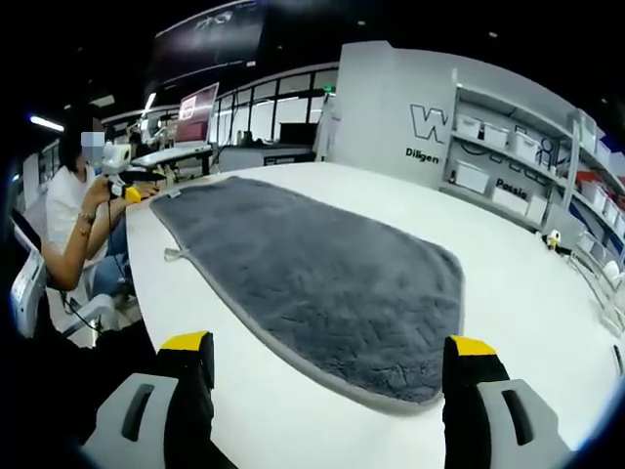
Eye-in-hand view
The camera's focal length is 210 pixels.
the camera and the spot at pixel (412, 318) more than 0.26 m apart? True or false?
False
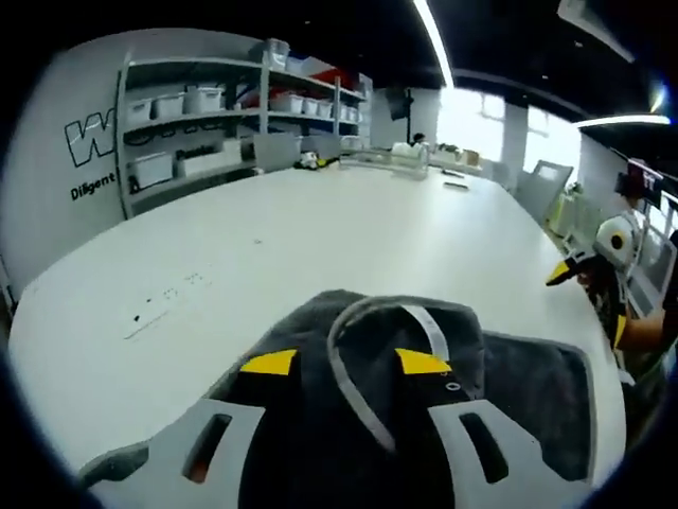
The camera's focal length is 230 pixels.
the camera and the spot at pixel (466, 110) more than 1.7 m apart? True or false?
True
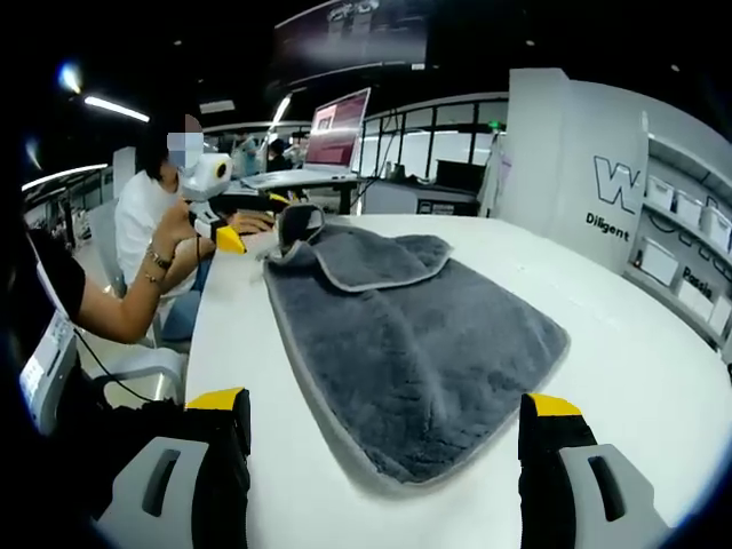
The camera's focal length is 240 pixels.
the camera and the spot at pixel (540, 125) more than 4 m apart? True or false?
False
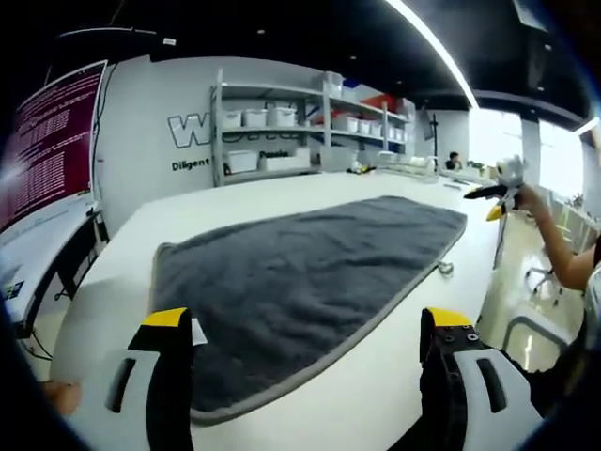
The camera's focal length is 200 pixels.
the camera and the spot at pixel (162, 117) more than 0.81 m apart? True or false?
True
